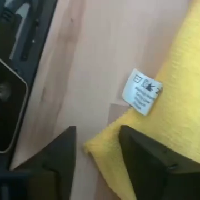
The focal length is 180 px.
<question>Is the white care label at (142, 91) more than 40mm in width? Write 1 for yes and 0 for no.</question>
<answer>0</answer>
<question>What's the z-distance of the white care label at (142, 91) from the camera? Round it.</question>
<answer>It's 10cm away.</answer>
